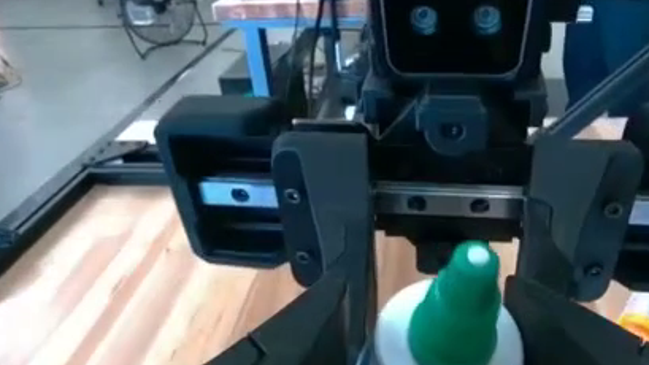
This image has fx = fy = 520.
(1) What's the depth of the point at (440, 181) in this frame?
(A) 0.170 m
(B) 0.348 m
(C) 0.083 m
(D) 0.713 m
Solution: (A) 0.170 m
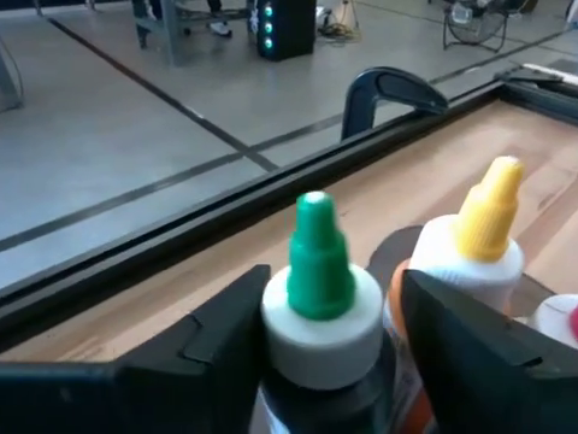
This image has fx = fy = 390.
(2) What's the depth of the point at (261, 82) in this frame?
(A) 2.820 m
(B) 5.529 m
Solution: (A) 2.820 m
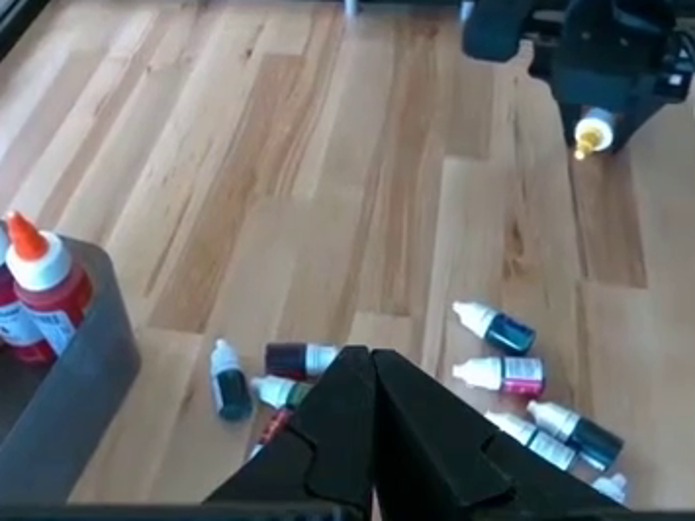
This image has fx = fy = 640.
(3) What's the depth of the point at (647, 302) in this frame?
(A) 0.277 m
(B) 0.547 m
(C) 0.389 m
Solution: (C) 0.389 m
